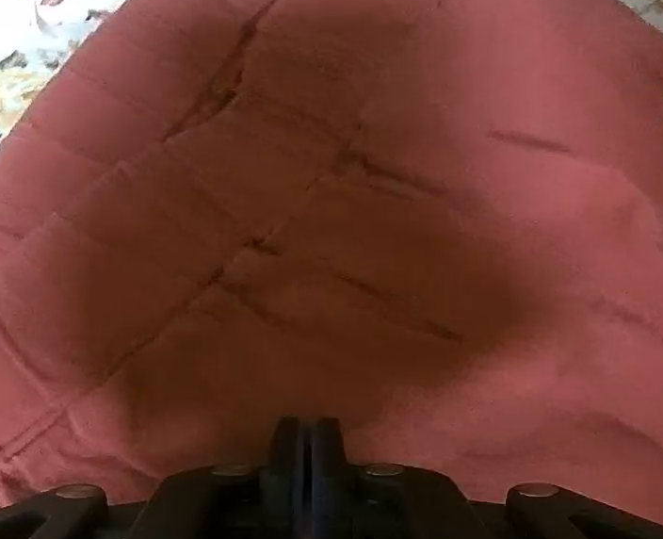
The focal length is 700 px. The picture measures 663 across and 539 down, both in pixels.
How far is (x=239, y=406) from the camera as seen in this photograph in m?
0.163

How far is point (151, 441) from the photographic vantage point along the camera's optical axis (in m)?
0.158

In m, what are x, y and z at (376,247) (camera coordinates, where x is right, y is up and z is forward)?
(0.011, 0.006, 0.179)

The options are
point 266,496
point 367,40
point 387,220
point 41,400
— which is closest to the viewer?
point 266,496

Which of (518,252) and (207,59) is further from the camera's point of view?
(207,59)

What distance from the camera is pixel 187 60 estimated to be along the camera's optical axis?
8.39 inches

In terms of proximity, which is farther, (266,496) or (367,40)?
(367,40)

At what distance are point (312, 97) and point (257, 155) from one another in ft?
0.084

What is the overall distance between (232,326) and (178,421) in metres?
0.029

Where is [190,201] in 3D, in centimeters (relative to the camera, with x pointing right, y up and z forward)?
(-3.8, 1.9, 18.8)

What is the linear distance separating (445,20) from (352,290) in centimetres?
10.0

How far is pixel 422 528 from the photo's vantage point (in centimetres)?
8.2

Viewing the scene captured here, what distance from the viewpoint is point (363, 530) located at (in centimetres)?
9.5

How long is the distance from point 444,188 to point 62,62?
5.46 inches

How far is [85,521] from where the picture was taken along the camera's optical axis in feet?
0.265

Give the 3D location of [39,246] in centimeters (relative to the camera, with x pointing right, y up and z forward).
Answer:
(-7.7, 0.6, 17.3)

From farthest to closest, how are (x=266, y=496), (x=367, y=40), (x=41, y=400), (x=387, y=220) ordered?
1. (x=367, y=40)
2. (x=387, y=220)
3. (x=41, y=400)
4. (x=266, y=496)

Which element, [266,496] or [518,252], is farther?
[518,252]

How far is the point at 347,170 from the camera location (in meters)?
0.197

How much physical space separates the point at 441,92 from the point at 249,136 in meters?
0.059

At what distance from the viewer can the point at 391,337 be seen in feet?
0.561

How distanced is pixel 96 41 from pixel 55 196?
62 mm

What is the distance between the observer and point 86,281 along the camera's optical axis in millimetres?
172
